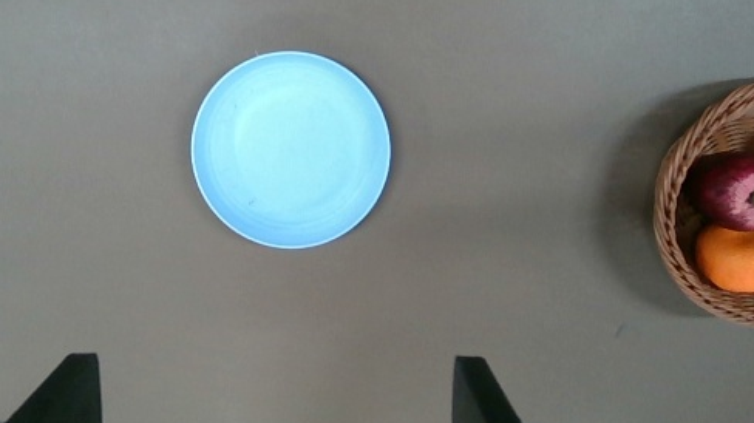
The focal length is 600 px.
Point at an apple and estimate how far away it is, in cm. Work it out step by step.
Position in the image: (742, 192)
Endpoints: (738, 153), (738, 229)
Apparent span = 229 - 153 = 76 px
Real span ≈ 6.9 cm
Depth = focal length · real span / apparent span = 600 · 6.9 / 76 = 54.5 cm
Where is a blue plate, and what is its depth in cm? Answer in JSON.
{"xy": [291, 148], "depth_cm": 61.5}
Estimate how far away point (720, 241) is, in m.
0.562
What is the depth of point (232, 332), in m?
0.656
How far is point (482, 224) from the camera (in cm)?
63.0
